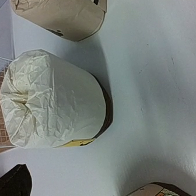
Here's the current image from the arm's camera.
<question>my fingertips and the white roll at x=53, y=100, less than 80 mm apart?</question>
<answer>no</answer>
